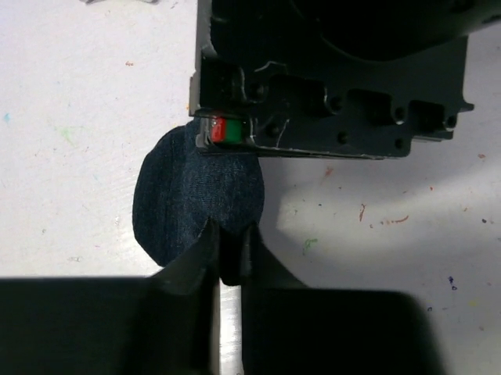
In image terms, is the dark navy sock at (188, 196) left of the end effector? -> yep
